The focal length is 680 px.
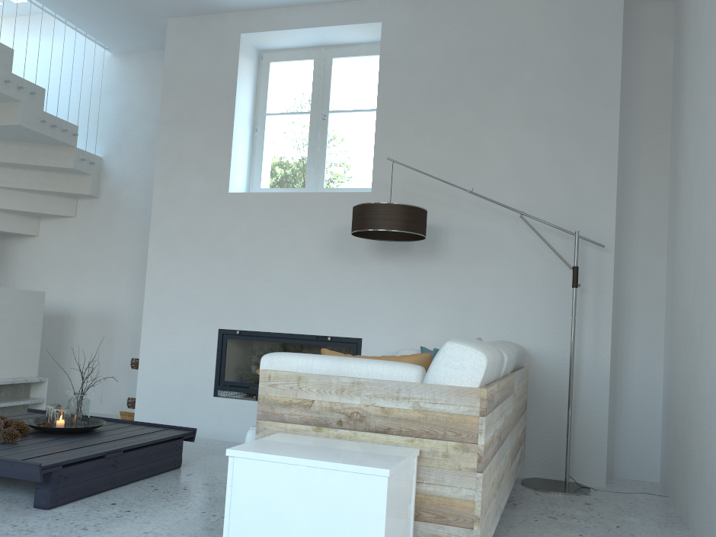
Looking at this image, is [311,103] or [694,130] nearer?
[694,130]

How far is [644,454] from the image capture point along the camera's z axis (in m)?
4.39

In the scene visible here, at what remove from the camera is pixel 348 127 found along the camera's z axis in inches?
204

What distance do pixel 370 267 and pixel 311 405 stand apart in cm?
242

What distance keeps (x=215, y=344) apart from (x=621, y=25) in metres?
3.51

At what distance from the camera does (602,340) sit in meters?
4.18

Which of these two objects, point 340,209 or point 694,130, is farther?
point 340,209

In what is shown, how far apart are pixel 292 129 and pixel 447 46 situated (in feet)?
4.49

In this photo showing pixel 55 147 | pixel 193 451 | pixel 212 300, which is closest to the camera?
pixel 193 451

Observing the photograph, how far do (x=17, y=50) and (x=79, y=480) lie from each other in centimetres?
504

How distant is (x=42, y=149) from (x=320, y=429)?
4.56 meters

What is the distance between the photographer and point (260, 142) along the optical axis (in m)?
5.40

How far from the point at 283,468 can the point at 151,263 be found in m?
3.63

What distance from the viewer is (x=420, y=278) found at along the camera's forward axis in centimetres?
457

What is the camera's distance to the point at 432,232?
4575mm

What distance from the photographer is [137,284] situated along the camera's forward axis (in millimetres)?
5866

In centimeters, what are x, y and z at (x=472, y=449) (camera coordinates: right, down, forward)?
(37, 58, 214)

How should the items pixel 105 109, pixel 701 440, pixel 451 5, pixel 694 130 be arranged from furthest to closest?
pixel 105 109, pixel 451 5, pixel 694 130, pixel 701 440

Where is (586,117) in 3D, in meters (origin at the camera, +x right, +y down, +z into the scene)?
(1.46, -0.97, 4.35)

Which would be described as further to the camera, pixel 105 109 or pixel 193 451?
pixel 105 109

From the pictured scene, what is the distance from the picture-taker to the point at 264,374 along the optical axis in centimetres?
239

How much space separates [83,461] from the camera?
3.14 metres

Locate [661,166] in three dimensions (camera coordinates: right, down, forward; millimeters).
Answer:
(2037, -684, 4549)
